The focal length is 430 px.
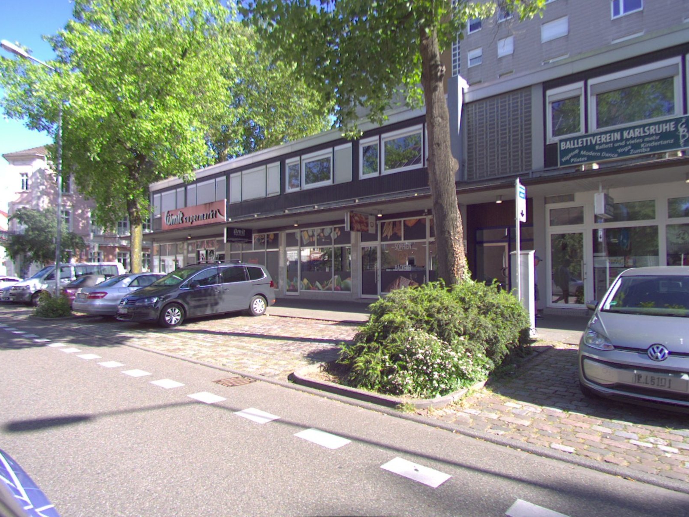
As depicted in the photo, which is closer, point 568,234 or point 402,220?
point 568,234

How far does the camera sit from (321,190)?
740 inches

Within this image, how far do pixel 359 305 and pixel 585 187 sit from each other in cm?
846

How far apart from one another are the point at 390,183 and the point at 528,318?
1070 cm

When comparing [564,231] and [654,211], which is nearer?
[654,211]

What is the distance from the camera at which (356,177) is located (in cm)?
1760

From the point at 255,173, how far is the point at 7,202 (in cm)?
3204

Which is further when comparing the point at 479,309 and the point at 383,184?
the point at 383,184

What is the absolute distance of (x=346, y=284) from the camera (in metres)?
17.8

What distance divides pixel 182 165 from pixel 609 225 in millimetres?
13791

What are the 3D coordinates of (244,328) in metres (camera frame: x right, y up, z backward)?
(-2.68, -1.82, -11.62)

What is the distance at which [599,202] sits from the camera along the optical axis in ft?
33.7

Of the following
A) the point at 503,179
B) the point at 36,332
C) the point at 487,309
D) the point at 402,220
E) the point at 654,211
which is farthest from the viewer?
the point at 402,220

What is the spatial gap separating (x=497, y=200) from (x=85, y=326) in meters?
12.9

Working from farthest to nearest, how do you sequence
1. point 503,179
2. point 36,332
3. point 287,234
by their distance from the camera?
point 287,234 → point 503,179 → point 36,332

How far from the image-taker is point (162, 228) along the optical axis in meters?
24.1

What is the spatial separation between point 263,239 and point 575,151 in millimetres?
14922

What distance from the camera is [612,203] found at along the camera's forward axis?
35.6 feet

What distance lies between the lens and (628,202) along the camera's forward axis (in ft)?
37.1

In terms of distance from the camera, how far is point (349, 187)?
17.8m

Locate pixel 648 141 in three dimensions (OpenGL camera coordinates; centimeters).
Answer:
(667, 251, -934)

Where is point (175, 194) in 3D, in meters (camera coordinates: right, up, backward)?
(-10.83, 3.95, -27.71)

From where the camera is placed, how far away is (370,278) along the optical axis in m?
16.9
